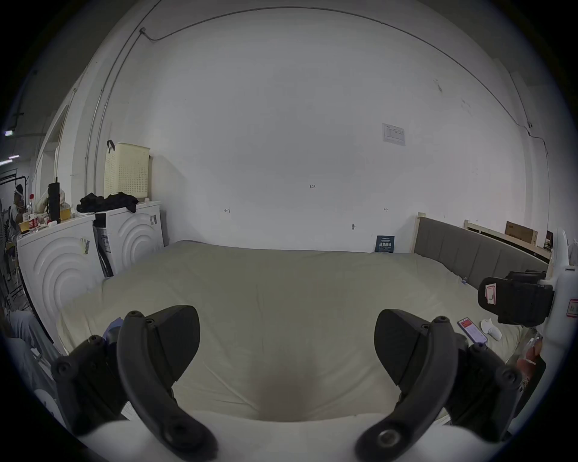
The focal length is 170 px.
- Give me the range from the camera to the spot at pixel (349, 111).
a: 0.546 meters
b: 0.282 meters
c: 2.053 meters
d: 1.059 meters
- d
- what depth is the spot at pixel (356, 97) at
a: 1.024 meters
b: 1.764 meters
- a
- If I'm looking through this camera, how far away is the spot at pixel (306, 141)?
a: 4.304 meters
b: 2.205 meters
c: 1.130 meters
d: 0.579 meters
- c
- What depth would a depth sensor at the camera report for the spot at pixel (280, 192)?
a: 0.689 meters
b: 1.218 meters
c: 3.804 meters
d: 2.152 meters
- b
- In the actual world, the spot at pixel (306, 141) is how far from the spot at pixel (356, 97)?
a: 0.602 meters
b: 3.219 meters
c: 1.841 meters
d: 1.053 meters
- a
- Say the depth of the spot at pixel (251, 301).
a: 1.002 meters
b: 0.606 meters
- b
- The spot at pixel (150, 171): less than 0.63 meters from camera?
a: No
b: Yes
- a
